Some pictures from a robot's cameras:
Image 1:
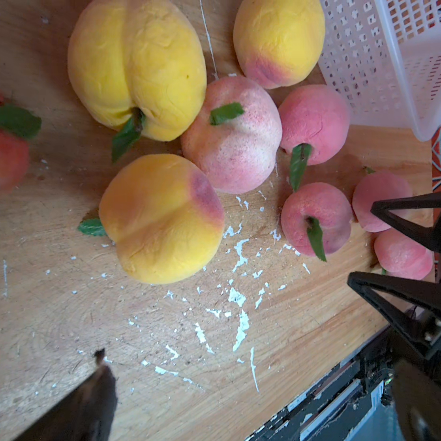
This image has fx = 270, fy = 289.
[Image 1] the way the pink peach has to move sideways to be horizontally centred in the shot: left.
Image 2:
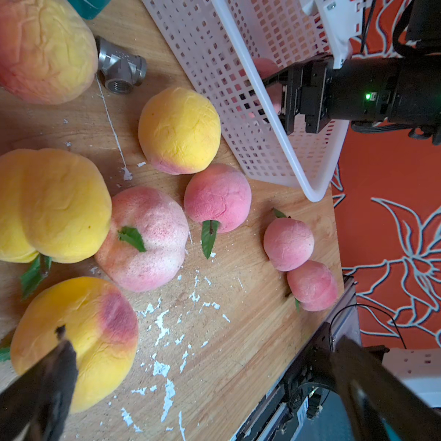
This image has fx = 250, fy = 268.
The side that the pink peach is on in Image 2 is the left.
